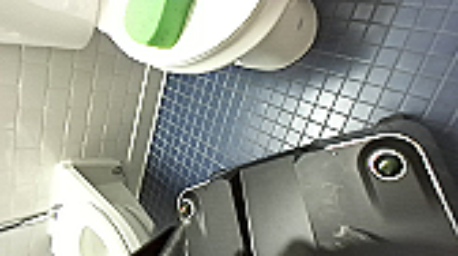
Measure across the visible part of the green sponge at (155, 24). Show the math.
True size ≈ 12.0 cm
Edges: (126, 24), (184, 24)
Size in pixels = 184 - 126 = 58 px
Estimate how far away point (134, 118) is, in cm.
119.6
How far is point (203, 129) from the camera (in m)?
1.066
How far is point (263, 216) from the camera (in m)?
0.610
